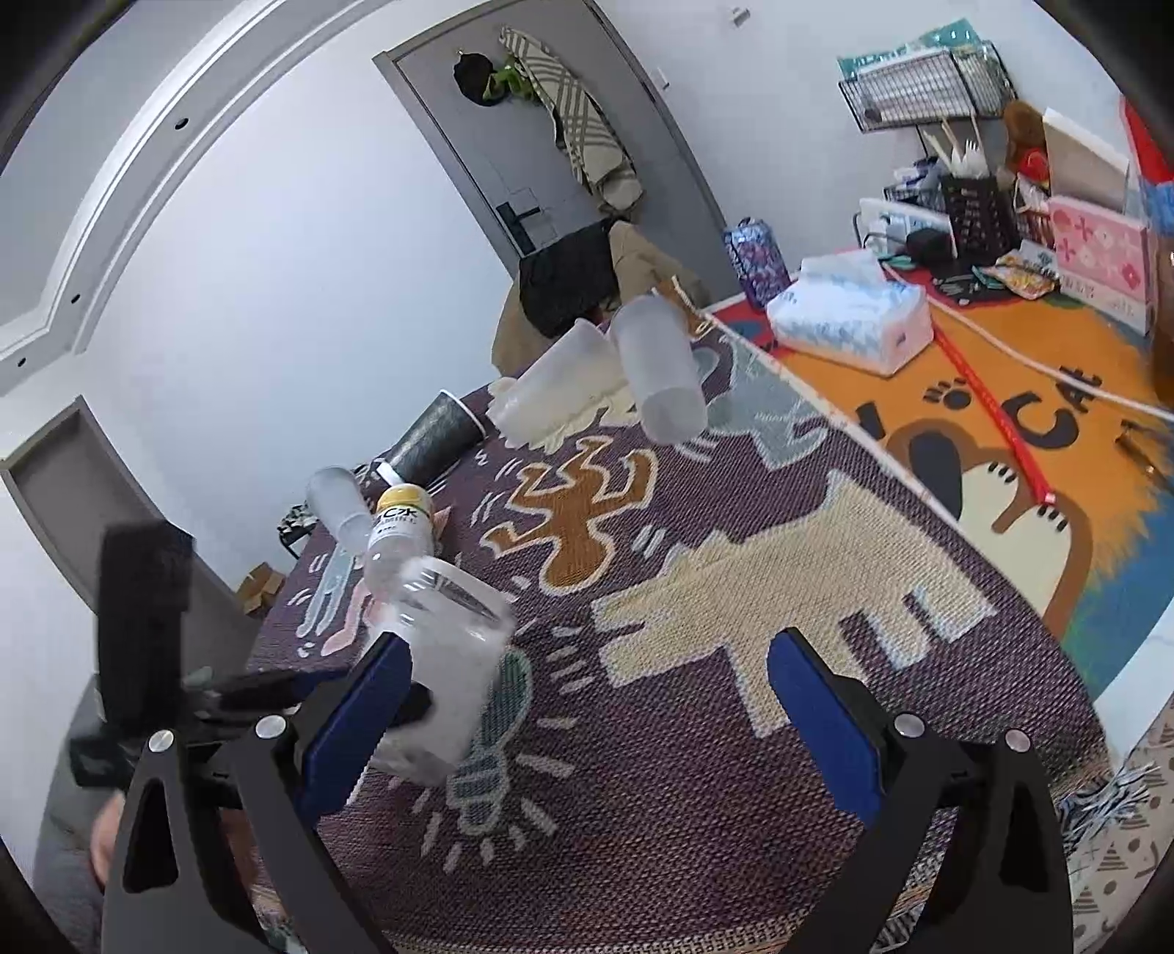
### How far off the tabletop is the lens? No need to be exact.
The camera is at 19 cm.

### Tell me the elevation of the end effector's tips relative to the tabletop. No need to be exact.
I'd estimate 10 cm.

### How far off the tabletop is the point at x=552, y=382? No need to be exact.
It's 4 cm up.

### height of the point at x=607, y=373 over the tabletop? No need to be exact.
It's 2 cm up.

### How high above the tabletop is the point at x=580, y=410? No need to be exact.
Its height is 0 cm.

